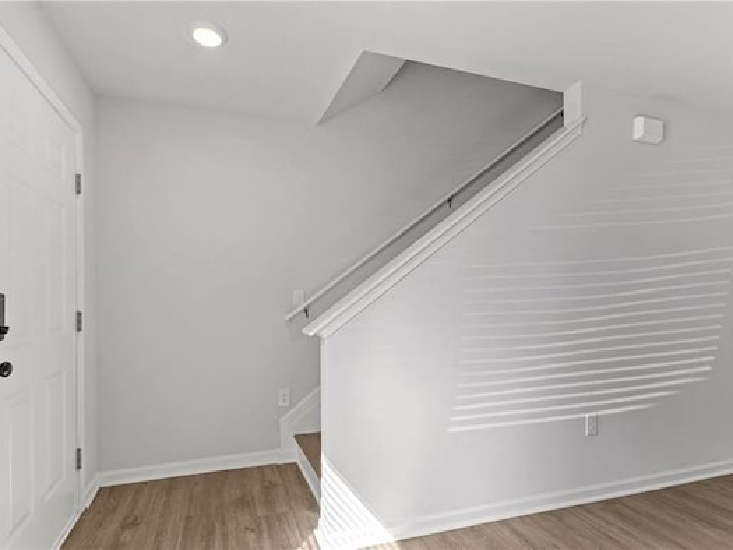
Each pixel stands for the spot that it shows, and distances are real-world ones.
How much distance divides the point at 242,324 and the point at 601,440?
2207mm

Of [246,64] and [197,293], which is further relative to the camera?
[197,293]

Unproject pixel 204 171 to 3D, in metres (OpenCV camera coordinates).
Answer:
(-1.04, -0.66, 2.63)

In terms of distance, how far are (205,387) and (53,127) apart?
1638 mm

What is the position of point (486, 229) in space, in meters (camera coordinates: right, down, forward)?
(0.60, -0.23, 2.18)

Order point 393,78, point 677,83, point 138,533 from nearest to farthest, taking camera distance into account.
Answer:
point 138,533
point 677,83
point 393,78

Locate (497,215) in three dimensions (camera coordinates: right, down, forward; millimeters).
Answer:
(661, -302, 2203)

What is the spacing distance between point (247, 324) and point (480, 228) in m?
1.56

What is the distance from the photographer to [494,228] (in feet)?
7.21

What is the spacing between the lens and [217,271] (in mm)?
2656

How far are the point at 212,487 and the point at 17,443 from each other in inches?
46.5

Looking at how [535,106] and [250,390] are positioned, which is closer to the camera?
[250,390]

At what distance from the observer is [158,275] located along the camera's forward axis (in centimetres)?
253

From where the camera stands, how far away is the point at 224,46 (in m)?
2.00

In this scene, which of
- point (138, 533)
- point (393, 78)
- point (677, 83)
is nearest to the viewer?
point (138, 533)

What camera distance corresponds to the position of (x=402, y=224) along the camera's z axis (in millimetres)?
3118

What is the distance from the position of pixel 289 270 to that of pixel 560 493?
2.02 m

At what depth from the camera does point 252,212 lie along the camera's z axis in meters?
2.74

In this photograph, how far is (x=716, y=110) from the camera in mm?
2799

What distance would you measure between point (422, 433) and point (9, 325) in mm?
1738

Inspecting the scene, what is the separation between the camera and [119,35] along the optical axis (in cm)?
187

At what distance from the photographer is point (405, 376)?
2009mm

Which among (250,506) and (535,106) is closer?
(250,506)
